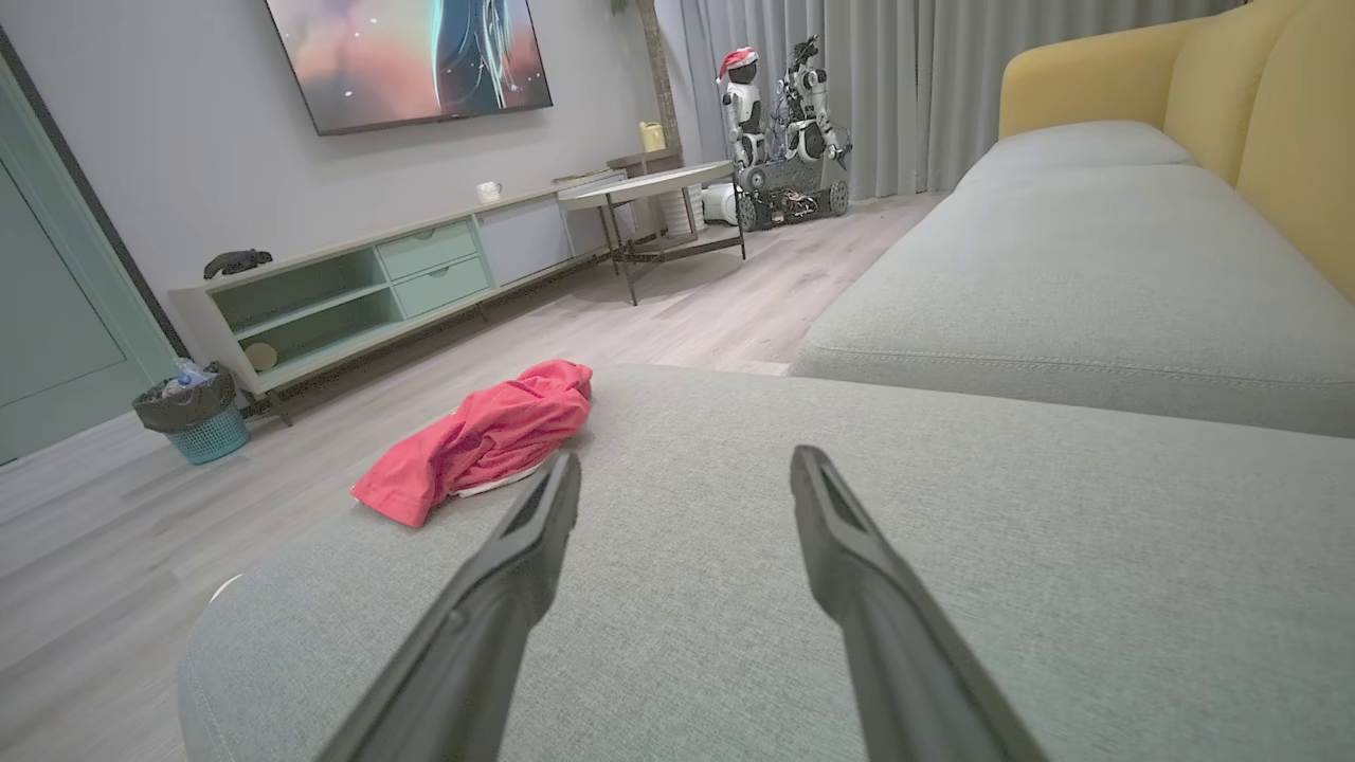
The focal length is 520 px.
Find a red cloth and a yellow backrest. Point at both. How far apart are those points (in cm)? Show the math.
Red cloth: pixel (520, 416), depth ~ 40.6 cm
Yellow backrest: pixel (1225, 51), depth ~ 116.7 cm
Offset across the image ~ 170.4 cm
Depth offset = 116.7 - 40.6 = 76.1 cm
Straight-line distance = sqrt(offset across the image**2 + depth offset**2) = sqrt(170.4**2 + 76.1**2) = 186.6 cm
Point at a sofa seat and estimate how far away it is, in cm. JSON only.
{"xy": [1098, 287], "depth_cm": 55.5}
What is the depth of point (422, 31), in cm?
210.1
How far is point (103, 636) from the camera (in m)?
0.954
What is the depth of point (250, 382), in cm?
165.2
